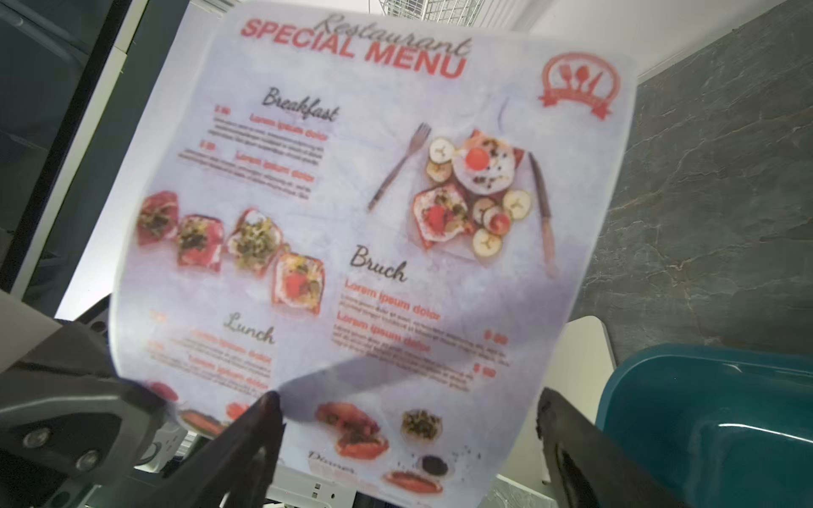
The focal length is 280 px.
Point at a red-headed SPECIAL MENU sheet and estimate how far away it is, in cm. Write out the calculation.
Position in the image: (368, 219)
Endpoints: (281, 461), (431, 23)
Apparent size = √((431 − 281)² + (461 − 23)²) = 463 px
True size ≈ 14.6 cm
Depth = focal length × true size / apparent size = 280 × 14.6 / 463 = 8.8 cm
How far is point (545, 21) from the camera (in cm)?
40.9
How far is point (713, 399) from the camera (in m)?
0.193
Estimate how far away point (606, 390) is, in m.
0.209
